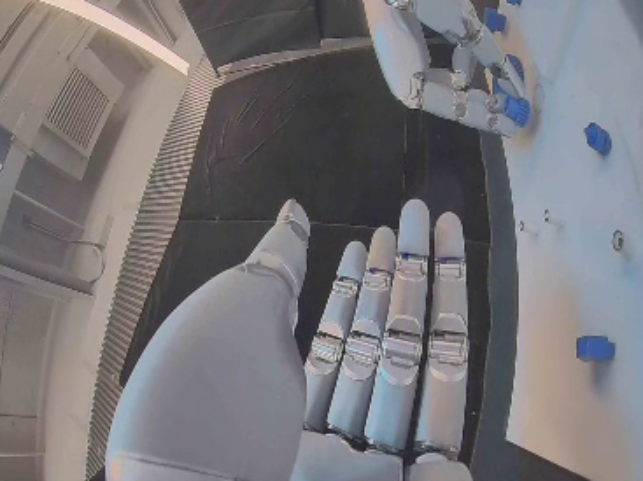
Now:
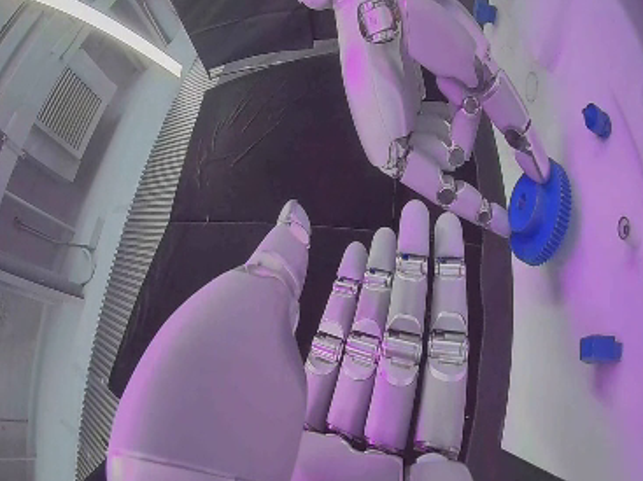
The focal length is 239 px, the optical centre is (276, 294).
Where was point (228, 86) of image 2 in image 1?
[236, 84]
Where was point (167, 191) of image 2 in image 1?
[175, 189]
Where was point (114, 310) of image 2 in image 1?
[124, 306]
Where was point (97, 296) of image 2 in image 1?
[107, 293]
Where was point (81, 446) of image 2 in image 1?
[91, 442]
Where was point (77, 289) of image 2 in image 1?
[87, 286]
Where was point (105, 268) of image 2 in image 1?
[115, 265]
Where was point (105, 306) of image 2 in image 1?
[116, 303]
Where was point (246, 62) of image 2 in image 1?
[253, 60]
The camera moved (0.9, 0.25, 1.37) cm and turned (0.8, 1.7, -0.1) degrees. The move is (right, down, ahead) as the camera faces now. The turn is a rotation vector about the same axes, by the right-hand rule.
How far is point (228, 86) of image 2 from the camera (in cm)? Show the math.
Same point in image 1: (236, 84)
Lens distortion: too large to triangulate
Depth by eye ≈ 107.4 cm
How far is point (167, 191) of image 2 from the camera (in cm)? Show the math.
Same point in image 1: (175, 189)
Lens distortion: too large to triangulate
Depth by eye ≈ 110.0 cm
